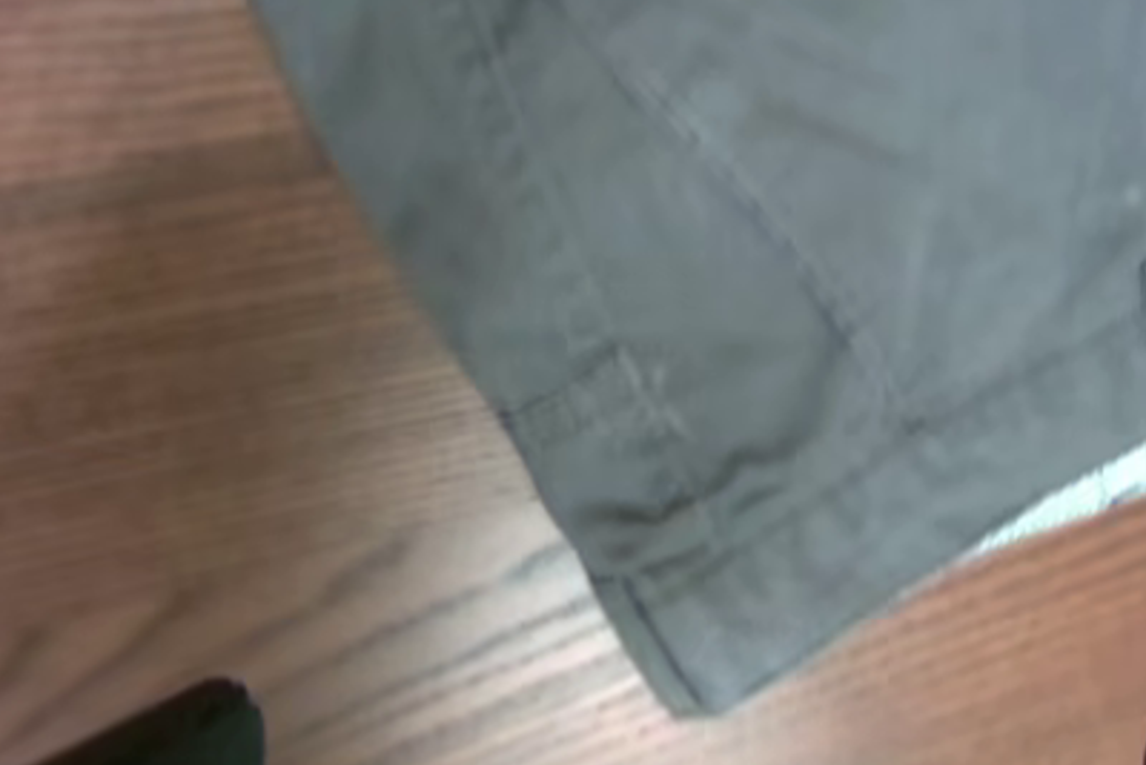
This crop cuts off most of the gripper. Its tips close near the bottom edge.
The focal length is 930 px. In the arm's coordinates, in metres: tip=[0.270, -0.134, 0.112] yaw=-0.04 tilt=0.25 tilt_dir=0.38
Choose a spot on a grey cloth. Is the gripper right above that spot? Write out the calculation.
Grey cloth: pixel (880, 184)
Going straight down, the gripper lands at: (579, 371)
Error right in the picture: about 0.069 m
Error up in the picture: about 0.039 m
Picture right, in the arm's axes = (cos(yaw), sin(yaw)) = (cos(-0.04), sin(-0.04)) = (0.999, -0.040)
Picture up, in the arm's axes = (-sin(yaw), cos(yaw)) = (0.040, 0.999)
Move = error right * picture right + error up * picture up = 0.069 * (0.999, -0.040) + 0.039 * (0.040, 0.999) = (0.070, 0.036) m
Goal = tip + move = (0.270, -0.134) + (0.070, 0.036) = (0.340, -0.098) m
Distance to move = sqrt(0.070^2 + 0.036^2) = 0.079 m
Lined up (within 0.02 m)? 0.079 >= 0.02, so no
